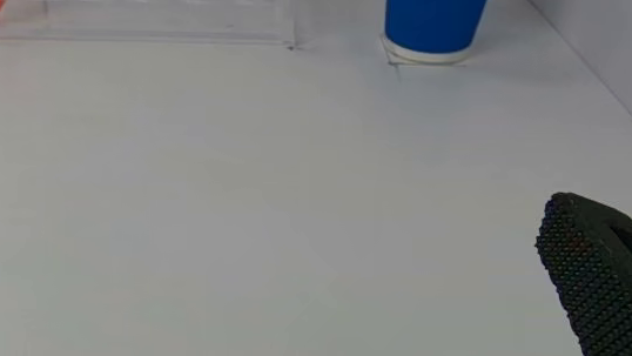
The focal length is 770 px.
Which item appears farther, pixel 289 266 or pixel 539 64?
pixel 539 64

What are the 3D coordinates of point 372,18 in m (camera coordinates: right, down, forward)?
(0.039, -0.116, 0.591)

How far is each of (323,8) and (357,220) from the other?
27.5 cm

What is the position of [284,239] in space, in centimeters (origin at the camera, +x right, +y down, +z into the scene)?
(-1.5, 2.8, 35.3)

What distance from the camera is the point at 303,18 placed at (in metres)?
0.581

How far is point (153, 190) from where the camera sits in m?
0.375

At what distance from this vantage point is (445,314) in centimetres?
32.1

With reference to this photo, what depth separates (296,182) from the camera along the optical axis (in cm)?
39.4

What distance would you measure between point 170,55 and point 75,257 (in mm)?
216

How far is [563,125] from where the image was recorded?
1.555 feet

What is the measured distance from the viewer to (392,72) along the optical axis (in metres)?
0.514

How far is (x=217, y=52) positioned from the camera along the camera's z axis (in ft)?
1.708

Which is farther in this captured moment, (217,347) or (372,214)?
(372,214)

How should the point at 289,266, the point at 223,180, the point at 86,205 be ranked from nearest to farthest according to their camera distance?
the point at 289,266 < the point at 86,205 < the point at 223,180

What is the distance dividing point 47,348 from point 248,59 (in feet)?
0.923

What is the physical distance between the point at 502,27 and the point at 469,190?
0.753 feet

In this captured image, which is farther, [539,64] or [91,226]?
[539,64]

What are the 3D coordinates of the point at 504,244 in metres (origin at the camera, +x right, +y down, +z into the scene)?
(0.084, 0.032, 0.367)

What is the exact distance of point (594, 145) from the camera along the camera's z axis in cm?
45.8

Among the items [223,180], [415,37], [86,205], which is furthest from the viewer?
[415,37]

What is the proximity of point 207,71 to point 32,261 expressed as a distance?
0.691ft

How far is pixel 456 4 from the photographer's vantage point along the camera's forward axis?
502 millimetres

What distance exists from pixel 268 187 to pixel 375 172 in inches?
2.33
